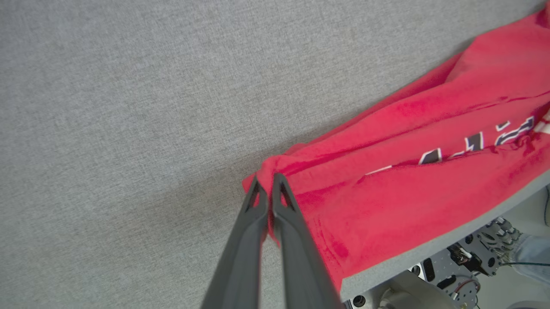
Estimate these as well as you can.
(1) what depth is point 175,289 at
Report lengths in inches.
Solution: 6.0
(2) How much distance separates the camera from point 318,29, in inches?
Solution: 6.0
(3) Please report the distance between the lens and point 92,242. Report lengths in inches.
Solution: 5.5
(4) I need to know which is nearer the camera, point 502,74 or point 485,216.
Solution: point 502,74
(5) What's the range from the camera to point 368,26, in inches?
Solution: 6.3
(6) Please tell me the depth of point 481,49 as seen from the camera. Report lengths in inches.
Solution: 6.6
